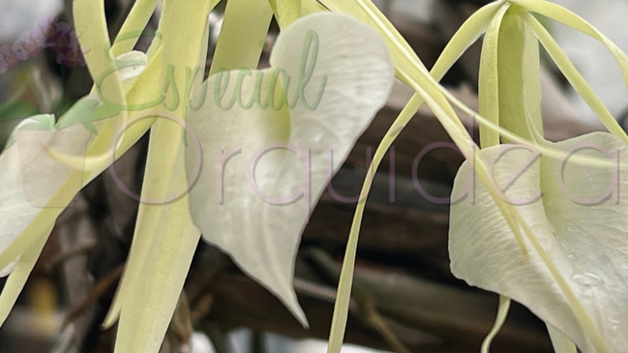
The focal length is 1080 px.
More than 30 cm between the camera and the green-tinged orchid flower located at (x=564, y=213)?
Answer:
No.
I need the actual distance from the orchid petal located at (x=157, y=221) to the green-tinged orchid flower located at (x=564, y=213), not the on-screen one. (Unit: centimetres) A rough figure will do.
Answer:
Around 7 cm, point to point.
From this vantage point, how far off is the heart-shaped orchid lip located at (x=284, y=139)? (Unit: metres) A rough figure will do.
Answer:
About 0.17 m.
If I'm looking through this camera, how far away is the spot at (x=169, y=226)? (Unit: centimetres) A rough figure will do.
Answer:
About 18 cm from the camera.
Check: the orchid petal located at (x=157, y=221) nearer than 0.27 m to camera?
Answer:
Yes.
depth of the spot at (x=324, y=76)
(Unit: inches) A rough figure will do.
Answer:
Roughly 7 in.
